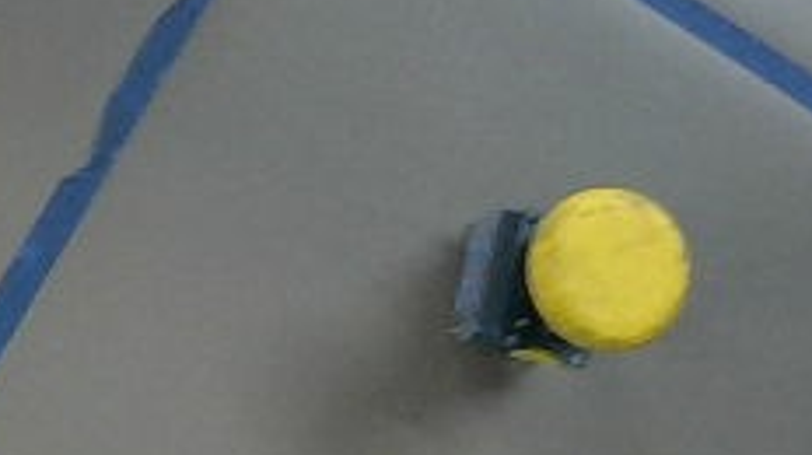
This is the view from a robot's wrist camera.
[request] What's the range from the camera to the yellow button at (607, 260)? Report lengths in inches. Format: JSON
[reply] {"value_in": 14.7}
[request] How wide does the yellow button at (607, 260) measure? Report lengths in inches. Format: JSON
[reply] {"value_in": 1.5}
